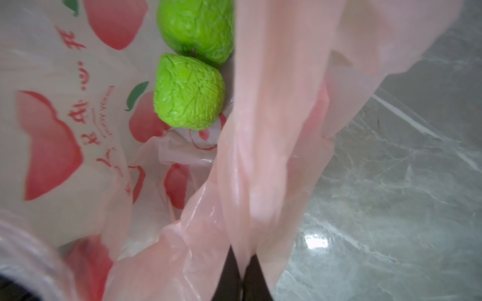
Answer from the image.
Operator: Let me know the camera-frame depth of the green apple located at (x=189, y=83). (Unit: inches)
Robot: 5.6 inches from the camera.
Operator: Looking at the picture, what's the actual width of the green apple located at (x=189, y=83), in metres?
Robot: 0.059 metres or so.
